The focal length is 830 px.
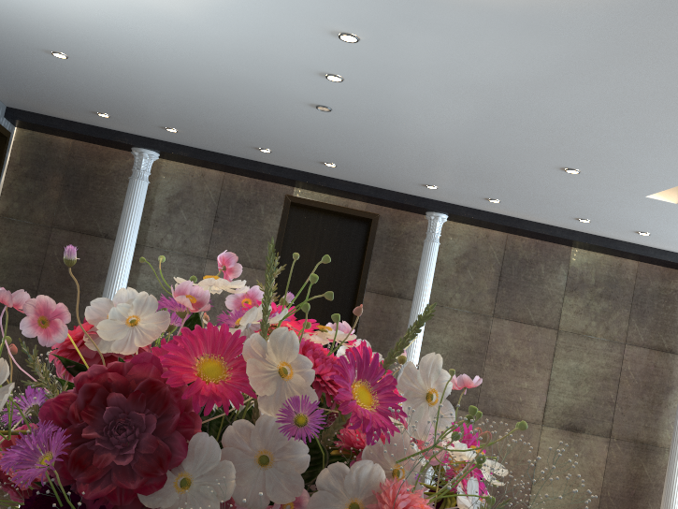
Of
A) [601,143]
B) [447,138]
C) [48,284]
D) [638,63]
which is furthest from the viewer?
[48,284]

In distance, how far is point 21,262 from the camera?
8133 mm

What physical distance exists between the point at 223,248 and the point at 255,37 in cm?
394

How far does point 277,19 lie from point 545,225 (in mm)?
4741

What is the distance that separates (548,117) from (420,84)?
0.82 metres

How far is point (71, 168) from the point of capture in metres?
8.27

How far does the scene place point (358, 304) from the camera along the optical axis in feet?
27.8

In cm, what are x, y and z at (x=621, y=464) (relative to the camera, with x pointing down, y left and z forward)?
(220, -296, 862)

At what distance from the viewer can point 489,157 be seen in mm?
6201

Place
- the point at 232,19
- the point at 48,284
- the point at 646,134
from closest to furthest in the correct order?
the point at 232,19
the point at 646,134
the point at 48,284

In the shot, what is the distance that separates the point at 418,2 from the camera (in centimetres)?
377

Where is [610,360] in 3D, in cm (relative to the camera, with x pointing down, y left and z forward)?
(112, -287, 871)

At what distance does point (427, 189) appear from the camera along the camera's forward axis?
778 centimetres

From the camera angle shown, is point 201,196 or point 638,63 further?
point 201,196

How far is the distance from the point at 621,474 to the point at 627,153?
449 centimetres

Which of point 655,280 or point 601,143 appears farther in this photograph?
point 655,280

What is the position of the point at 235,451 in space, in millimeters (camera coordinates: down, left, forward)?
(139, 73, 584)

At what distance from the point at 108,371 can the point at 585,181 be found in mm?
6126

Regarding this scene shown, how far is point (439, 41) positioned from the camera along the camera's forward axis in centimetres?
418

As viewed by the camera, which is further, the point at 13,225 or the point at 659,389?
the point at 659,389

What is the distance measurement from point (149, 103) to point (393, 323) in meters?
3.36

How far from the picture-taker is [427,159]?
261 inches

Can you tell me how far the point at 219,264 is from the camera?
33.8 inches
